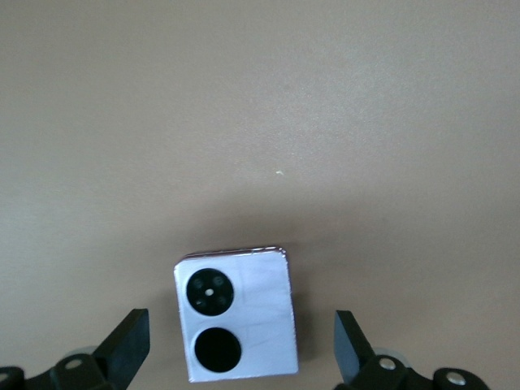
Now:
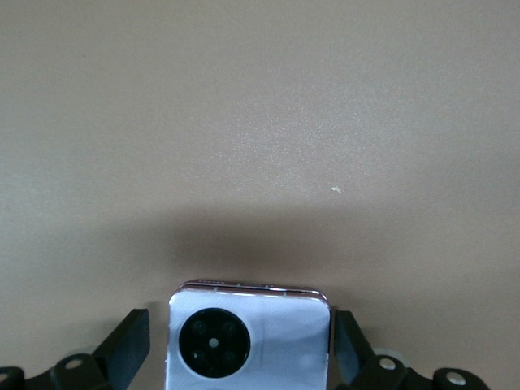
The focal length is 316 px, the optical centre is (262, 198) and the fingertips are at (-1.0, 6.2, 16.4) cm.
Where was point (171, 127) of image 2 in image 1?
[155, 148]
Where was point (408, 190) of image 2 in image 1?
[332, 164]
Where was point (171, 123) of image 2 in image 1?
[154, 144]
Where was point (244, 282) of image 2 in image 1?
[225, 249]
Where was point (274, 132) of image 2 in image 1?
[228, 138]
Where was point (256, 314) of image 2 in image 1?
[235, 268]
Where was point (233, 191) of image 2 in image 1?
[206, 186]
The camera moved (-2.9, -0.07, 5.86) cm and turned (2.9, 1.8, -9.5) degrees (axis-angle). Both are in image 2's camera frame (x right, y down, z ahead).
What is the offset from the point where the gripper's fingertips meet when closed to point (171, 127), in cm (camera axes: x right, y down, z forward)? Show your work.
Same point in image 1: (155, 148)
Lens distortion: small
Corrected for the turn = (155, 148) rotated by (-2.9, -1.8, 9.5) degrees = (153, 146)
Parallax in y = 146 - 127 = 19 px
Pixels from centre = 146 - 198 = -52 px
Depth = (focal length × move down - pixels from centre × move ahead) / parallax = (316 × (-0.07) - (-52) × 5.86) / 19 = (-22.12 - (-304.72)) / 19 = 282.6 / 19 = 14.9 cm
Right of the camera = (x - centre x) × depth / focal length = (171 - 262) × 14.9 / 316 = -4.3 cm
Down from the camera = (y - centre y) × depth / focal length = (127 - 198) × 14.9 / 316 = -3.3 cm
Offset = (right, down, depth) - fingertips = (-4.3, -3.3, 14.9) - (-1.0, 6.2, 16.4) = (-3.3, -9.5, -1.5) cm
Would closing now pinch that exact spot? no
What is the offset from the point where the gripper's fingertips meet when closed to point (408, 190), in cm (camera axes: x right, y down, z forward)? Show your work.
Same point in image 1: (332, 164)
Lens distortion: small
Corrected for the turn = (332, 164) rotated by (-2.9, -1.8, 9.5) degrees = (325, 191)
Parallax in x = 325 - 408 = -83 px
Pixels from centre = 325 - 262 = 63 px
Depth = (focal length × move right - pixels from centre × move ahead) / parallax = (316 × (-2.9) - 63 × 5.86) / (-83) = (-916.4 - 369.18) / (-83) = -1285.58 / (-83) = 15.5 cm
Right of the camera = (x - centre x) × depth / focal length = (408 - 262) × 15.5 / 316 = 7.2 cm
Down from the camera = (y - centre y) × depth / focal length = (190 - 198) × 15.5 / 316 = -0.4 cm
Offset = (right, down, depth) - fingertips = (7.2, -0.4, 15.5) - (-1.0, 6.2, 16.4) = (8.2, -6.6, -0.9) cm
Would closing now pinch that exact spot? no
